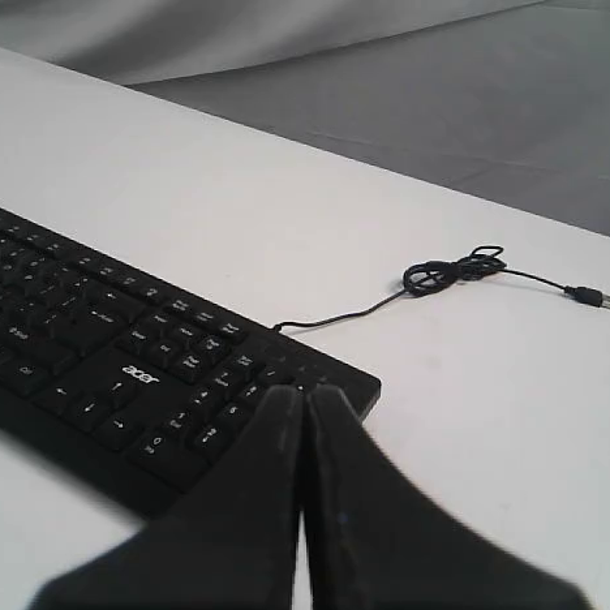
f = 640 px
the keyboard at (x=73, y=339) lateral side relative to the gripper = Left
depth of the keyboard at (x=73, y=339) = 36.8 cm
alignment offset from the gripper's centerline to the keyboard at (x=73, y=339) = 12.5 cm to the left and 8.3 cm down
